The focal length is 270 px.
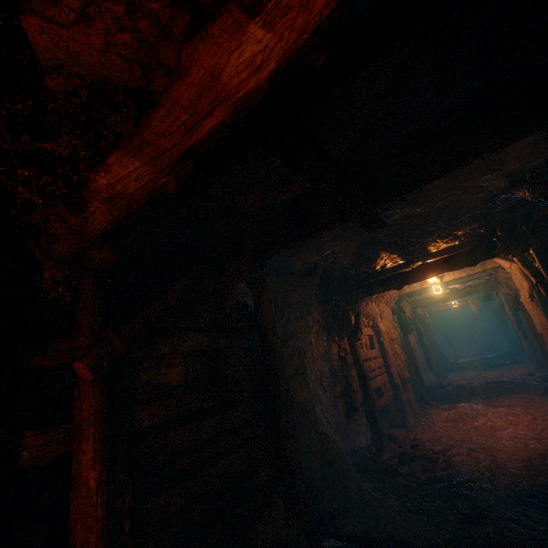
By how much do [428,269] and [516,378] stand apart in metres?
9.80

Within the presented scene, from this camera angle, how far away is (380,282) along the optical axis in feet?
21.7

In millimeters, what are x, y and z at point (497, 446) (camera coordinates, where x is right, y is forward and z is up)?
(4715, 5770, -3633)

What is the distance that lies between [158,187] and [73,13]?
3.34 feet

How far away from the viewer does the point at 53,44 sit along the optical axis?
165 cm

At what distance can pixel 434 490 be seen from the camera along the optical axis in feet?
15.3

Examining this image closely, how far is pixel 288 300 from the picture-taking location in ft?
20.2

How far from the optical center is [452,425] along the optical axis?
7777 mm

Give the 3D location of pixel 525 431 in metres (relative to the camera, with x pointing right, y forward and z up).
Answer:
(5.86, 6.39, -3.68)

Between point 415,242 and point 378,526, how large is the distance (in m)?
5.25

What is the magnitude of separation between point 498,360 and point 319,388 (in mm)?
18442

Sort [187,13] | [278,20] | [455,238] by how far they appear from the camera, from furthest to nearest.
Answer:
[455,238]
[187,13]
[278,20]

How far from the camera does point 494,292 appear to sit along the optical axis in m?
14.0

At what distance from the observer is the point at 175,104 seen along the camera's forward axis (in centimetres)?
135

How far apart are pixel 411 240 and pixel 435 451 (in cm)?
459

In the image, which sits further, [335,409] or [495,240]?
[335,409]

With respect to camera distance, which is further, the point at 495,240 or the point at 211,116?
the point at 495,240

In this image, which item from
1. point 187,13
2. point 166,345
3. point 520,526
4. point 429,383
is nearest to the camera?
point 187,13

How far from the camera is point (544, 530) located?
3.34m

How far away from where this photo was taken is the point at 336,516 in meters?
4.44

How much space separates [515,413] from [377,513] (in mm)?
5699

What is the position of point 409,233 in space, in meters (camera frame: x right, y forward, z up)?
(2.78, 5.62, 0.83)

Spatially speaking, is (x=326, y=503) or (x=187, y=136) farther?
(x=326, y=503)
